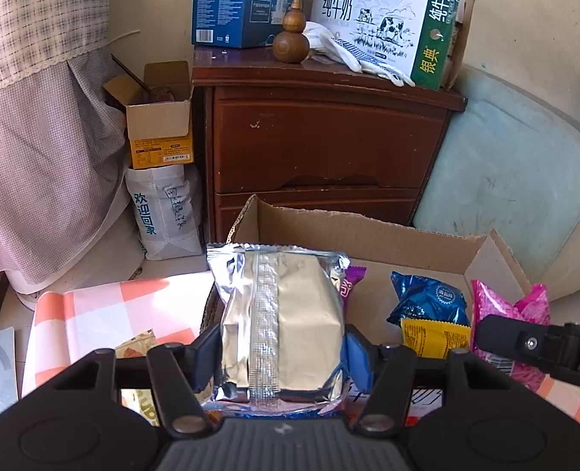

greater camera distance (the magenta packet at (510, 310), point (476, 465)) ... The magenta packet at (510, 310).
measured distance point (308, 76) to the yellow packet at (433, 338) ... 14.5 in.
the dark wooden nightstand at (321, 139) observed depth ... 19.9 in.
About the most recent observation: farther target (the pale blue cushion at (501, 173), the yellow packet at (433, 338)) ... The pale blue cushion.
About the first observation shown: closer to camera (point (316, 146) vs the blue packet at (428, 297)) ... The blue packet at (428, 297).
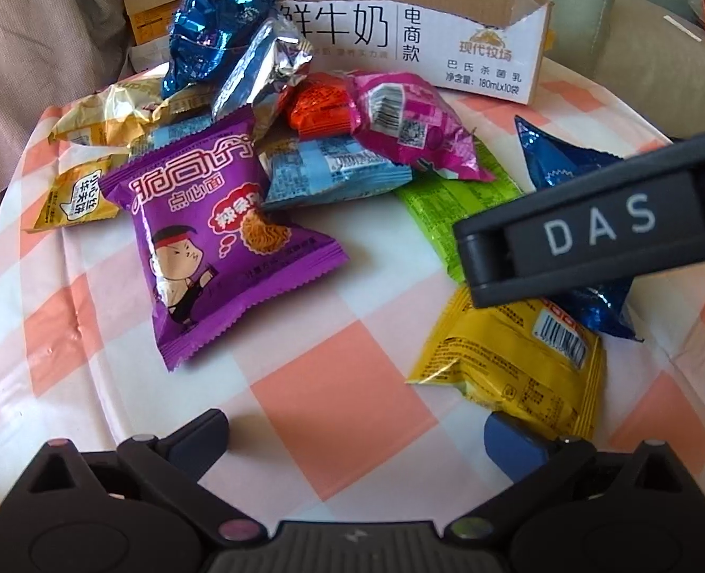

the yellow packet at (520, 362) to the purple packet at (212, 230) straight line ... 5.3 in.
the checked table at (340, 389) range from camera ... 6.0 in.
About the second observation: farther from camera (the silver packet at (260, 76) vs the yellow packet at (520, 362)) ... The silver packet.
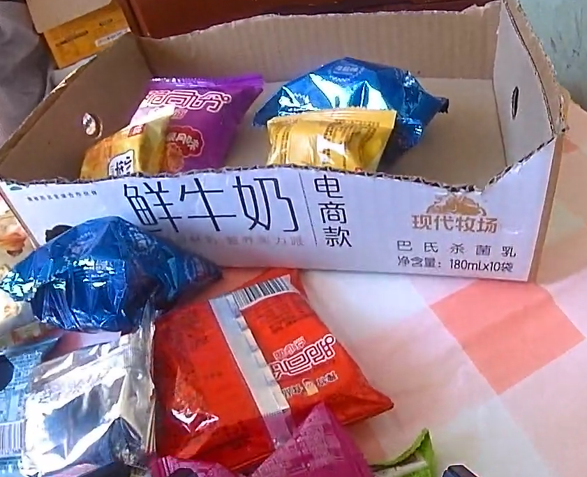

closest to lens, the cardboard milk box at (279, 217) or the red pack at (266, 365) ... The red pack.
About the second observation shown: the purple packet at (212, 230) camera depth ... 6.3 in.
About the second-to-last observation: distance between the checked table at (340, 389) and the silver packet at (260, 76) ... 6.7 in.
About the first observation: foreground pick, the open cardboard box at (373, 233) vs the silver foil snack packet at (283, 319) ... The silver foil snack packet.
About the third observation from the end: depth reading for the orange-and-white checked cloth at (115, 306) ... 11.0 in.
